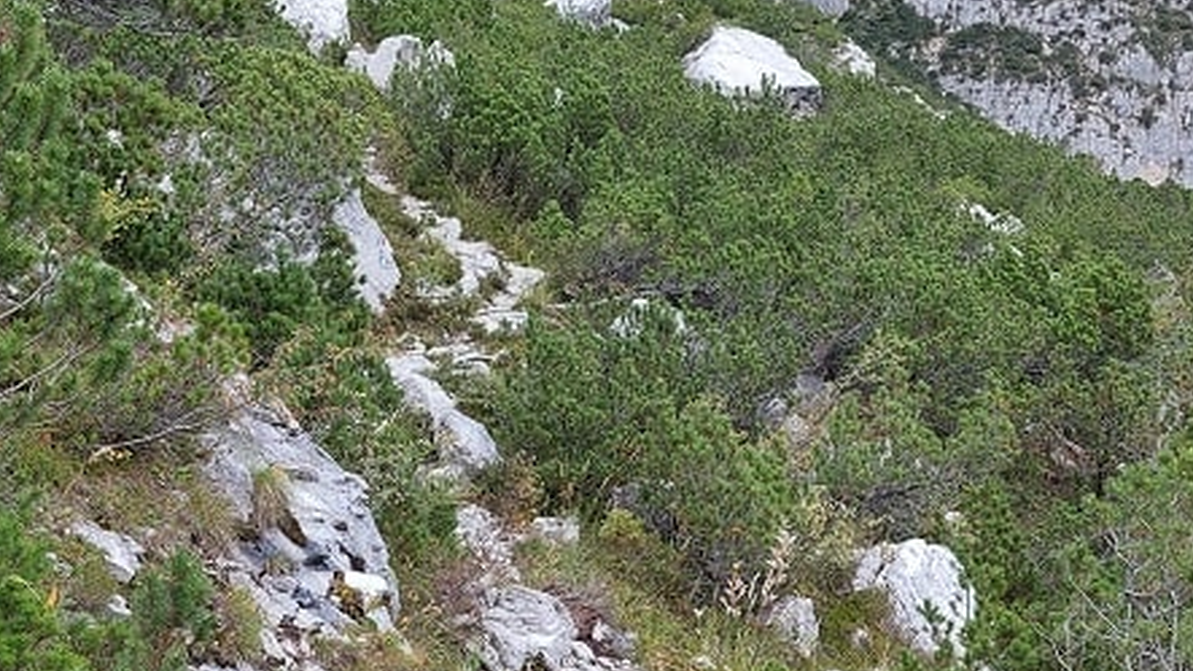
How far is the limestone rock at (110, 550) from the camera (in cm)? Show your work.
Edges: (73, 521), (133, 578)
True span ≈ 34.0 cm
Span in the image = √((133 − 73)² + (578 − 521)²) = 83 px
Focal length ≈ 1260 px
Depth = focal length × true span / span in the image = 1260 × 34.0 / 83 = 516.1 cm
